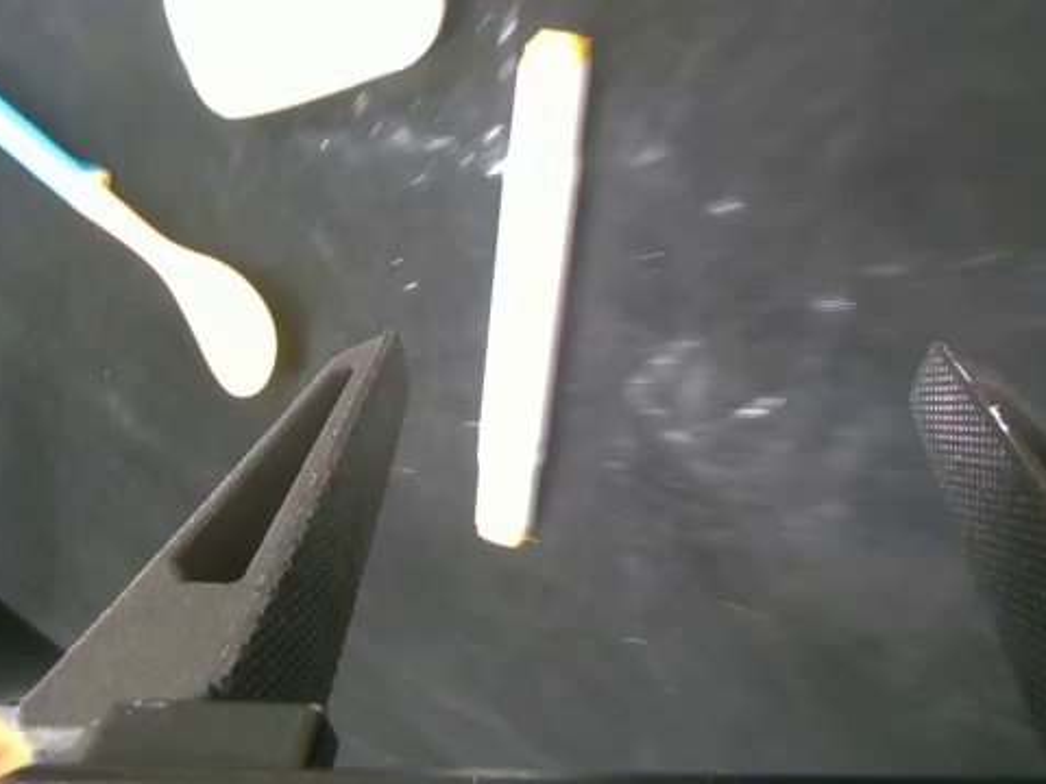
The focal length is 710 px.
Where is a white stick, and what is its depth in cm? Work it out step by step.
Location: (541, 155)
Opposite edges: (493, 283), (563, 292)
Span in the image = √((563 - 493)² + (292 - 283)²) = 71 px
Actual span ≈ 2.1 cm
Distance = focal length · actual span / span in the image = 710 · 2.1 / 71 = 21.0 cm
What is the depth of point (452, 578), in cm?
26.4
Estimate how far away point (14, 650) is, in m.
0.40
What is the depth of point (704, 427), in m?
0.21
